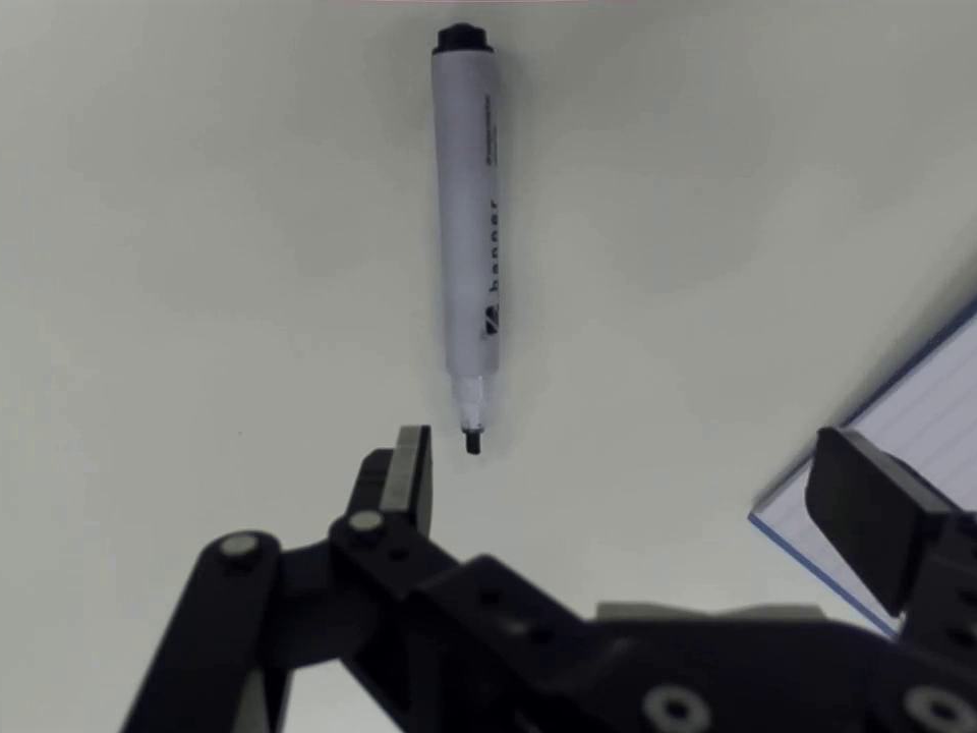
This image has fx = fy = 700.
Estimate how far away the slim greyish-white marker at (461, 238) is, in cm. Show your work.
Physical size ≈ 1.7 cm
Opposite edges: (440, 240), (499, 237)
Apparent size = √((499 − 440)² + (240 − 237)²) = 59 px
Distance from the camera = focal length × physical size ÷ apparent size = 700 × 1.7 ÷ 59 = 20.2 cm
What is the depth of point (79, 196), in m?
0.220
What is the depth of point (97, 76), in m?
0.212
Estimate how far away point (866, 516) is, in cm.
13.7
